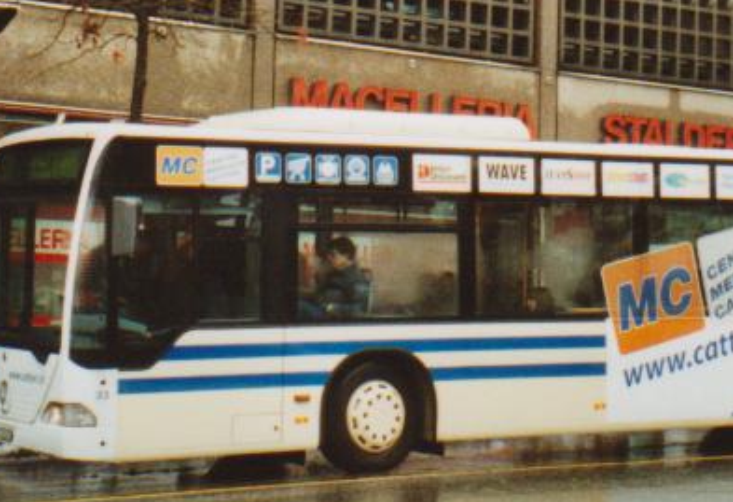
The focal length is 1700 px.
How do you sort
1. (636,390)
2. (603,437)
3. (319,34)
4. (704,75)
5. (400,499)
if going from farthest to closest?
(704,75) > (319,34) > (603,437) > (636,390) > (400,499)

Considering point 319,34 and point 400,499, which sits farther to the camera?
point 319,34

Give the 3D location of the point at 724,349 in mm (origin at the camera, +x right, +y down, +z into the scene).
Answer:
(3586, 989, 17047)

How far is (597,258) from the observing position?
16.3 m

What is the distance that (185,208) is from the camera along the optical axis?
14232mm

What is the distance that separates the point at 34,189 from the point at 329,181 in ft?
8.28

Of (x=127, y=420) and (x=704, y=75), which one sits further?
(x=704, y=75)

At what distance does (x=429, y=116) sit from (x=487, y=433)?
299cm

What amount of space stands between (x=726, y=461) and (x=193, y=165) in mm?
6107

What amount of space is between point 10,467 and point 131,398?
10.1 feet

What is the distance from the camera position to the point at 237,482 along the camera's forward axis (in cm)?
1493

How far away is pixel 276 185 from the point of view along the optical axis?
14702 mm

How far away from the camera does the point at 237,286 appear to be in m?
14.5

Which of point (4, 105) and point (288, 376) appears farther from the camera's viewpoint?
point (4, 105)

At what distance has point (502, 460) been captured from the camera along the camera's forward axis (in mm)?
17024

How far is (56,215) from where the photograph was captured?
46.5 ft

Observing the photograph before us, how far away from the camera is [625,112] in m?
31.2

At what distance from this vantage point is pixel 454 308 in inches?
612

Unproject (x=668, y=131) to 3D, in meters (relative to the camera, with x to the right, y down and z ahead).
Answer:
(5.69, -2.24, 31.81)

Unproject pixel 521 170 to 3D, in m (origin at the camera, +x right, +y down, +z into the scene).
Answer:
(1.45, -0.75, 15.90)

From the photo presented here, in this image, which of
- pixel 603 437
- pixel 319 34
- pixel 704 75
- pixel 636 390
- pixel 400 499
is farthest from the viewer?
pixel 704 75

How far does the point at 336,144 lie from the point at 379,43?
1296 centimetres

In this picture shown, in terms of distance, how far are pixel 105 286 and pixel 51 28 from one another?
35.0 ft
